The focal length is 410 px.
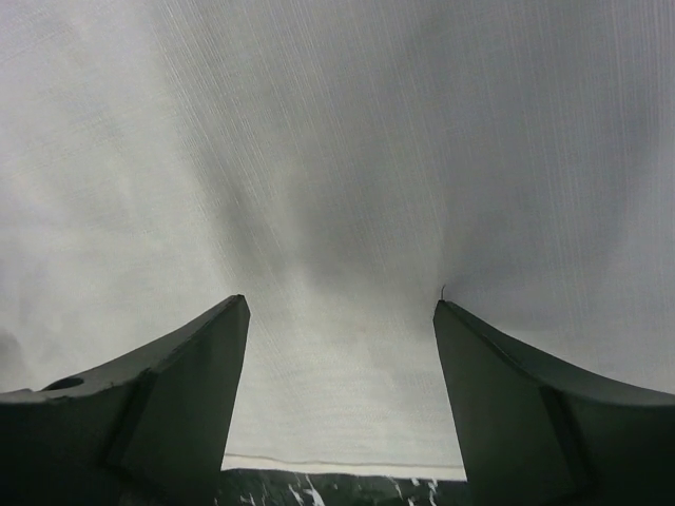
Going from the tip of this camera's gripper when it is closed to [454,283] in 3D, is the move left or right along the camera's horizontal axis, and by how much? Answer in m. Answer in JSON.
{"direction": "right", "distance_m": 0.042}

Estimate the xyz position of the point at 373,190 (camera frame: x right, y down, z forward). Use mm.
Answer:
(11, -23, 139)

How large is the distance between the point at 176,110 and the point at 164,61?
0.016 meters

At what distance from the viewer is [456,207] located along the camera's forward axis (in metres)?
0.134

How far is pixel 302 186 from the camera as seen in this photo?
14.5 cm

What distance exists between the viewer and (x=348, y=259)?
0.154m

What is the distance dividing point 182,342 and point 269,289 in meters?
0.070

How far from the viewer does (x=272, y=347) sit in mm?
187

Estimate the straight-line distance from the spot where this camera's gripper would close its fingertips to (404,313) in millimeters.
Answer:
28

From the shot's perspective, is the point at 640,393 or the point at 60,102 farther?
the point at 60,102

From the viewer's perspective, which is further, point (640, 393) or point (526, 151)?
point (526, 151)

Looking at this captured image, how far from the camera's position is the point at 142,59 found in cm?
13.9

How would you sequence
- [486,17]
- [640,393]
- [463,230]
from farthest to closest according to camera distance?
[463,230]
[486,17]
[640,393]

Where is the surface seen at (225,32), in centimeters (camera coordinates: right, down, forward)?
(-3.6, -7.0, 12.7)

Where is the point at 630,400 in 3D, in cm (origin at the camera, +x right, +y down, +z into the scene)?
(4.5, 2.2, 6.3)

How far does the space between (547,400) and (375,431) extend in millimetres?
139

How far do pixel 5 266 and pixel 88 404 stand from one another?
0.207m

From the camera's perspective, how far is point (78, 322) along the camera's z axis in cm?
21.8

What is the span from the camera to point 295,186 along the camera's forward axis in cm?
14.6

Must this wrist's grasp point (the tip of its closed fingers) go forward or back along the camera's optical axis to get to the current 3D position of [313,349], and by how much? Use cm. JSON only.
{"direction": "forward", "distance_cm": 3.1}

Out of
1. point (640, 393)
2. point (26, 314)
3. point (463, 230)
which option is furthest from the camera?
point (26, 314)

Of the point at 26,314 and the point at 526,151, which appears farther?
the point at 26,314

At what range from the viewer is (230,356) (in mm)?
135

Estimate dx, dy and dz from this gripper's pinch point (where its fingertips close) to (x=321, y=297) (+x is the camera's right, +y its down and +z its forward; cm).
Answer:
(-0.6, -0.3, 1.7)

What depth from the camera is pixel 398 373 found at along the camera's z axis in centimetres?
17.4

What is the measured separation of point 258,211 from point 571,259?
10.9 cm

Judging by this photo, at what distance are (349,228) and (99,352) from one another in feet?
0.557
